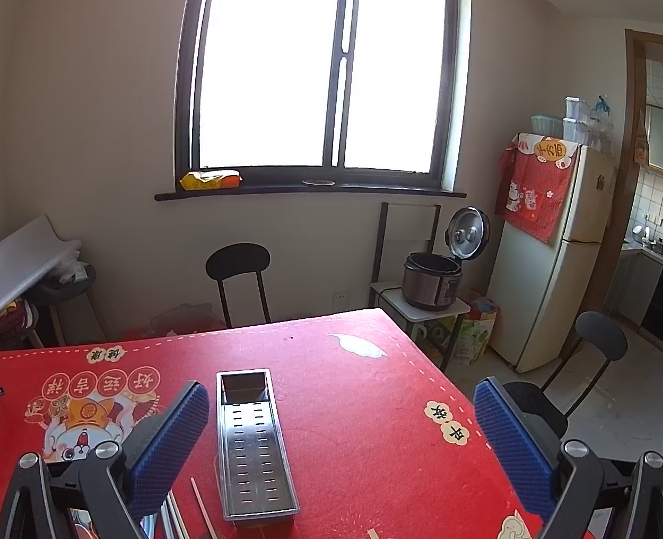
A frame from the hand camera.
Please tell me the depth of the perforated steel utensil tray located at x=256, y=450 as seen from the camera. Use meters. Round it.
0.4
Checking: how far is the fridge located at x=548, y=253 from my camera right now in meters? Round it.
1.5
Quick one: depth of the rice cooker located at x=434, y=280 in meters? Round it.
1.4
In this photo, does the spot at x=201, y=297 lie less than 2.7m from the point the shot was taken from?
Yep
